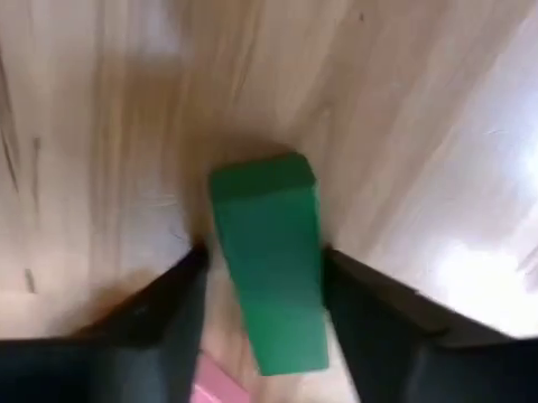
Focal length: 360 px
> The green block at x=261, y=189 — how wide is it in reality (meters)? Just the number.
0.023
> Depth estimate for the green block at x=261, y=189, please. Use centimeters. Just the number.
7.8
